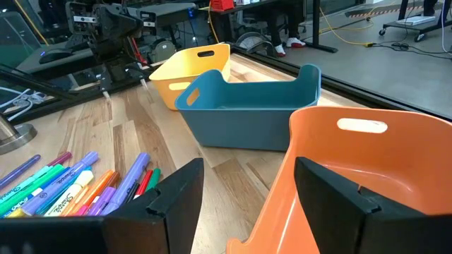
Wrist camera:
Input: To reach the green marker at (18, 197) from the image centre, should the gripper move away from or towards the image's right edge?
[A] towards
[B] away from
Output: [B] away from
Input: With x counting up from the image's left edge, would assigning the red marker at (145, 182)'s x to the green marker at (18, 197) by mistake give an x that is too large or too small?
[A] too small
[B] too large
Output: [B] too large
Input: Tapping the red marker at (145, 182) on its right edge sends it which way, away from the centre or toward the centre of the image?
[A] toward the centre
[B] away from the centre
Output: [B] away from the centre
